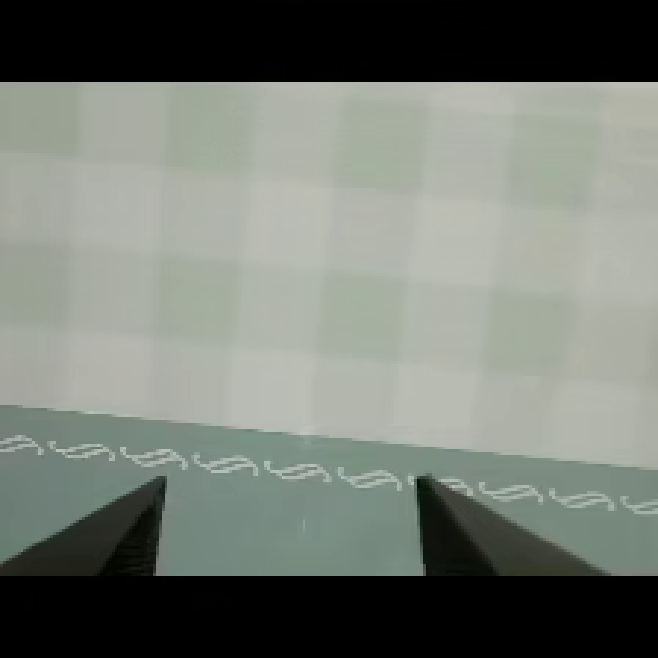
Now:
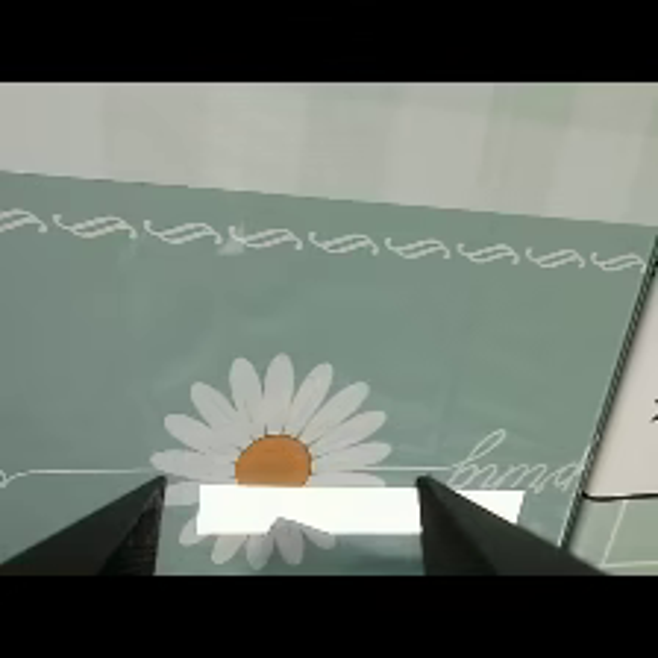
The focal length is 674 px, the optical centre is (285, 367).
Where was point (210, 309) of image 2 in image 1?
[389, 546]
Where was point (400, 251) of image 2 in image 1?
[572, 502]
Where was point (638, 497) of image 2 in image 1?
out of view
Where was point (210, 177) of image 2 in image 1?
[396, 431]
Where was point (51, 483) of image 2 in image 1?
out of view
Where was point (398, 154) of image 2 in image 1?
[566, 416]
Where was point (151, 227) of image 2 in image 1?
[343, 471]
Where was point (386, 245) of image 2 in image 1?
[557, 496]
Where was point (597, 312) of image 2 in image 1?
out of view
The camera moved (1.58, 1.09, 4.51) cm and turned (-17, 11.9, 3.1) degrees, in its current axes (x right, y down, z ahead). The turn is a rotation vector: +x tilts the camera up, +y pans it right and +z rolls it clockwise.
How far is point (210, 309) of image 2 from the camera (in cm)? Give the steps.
Match in image 1: (389, 546)
Lens distortion: small
Corrected for the turn = (389, 546) rotated by (17, -11.9, -3.1) degrees = (250, 339)
Disparity in x = 250 - 210 = 40 px
Pixels from centre = 250 - 285 = -35 px
Depth = (focal length * move right - pixels from centre * move ahead) / disparity = (674 * 1.58 - (-35) * 4.51) / 40 = (1064.92 - (-157.85)) / 40 = 1222.77 / 40 = 30.6 cm
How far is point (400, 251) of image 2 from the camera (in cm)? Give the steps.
Match in image 1: (572, 502)
Lens distortion: small
Corrected for the turn = (572, 502) rotated by (17, -11.9, -3.1) degrees = (416, 286)
Disparity in y = 286 - 251 = 35 px
Pixels from centre = 286 - 367 = -81 px
Depth = (focal length * move down - pixels from centre * move ahead) / disparity = (674 * 1.09 - (-81) * 4.51) / 35 = (734.66 - (-365.31)) / 35 = 1099.97 / 35 = 31.4 cm
